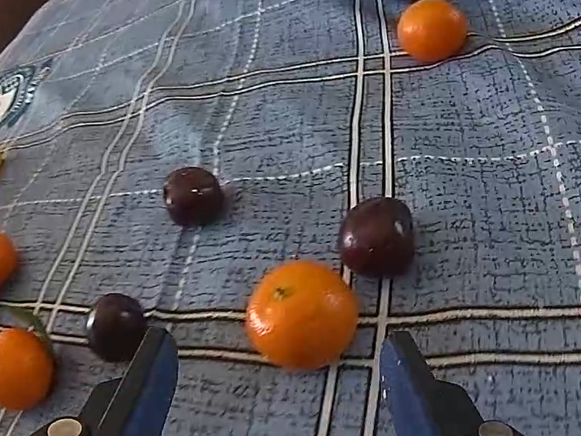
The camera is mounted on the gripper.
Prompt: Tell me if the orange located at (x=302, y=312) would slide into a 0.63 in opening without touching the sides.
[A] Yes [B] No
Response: B

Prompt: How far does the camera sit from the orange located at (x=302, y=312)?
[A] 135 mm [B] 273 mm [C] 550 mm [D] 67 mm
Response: A

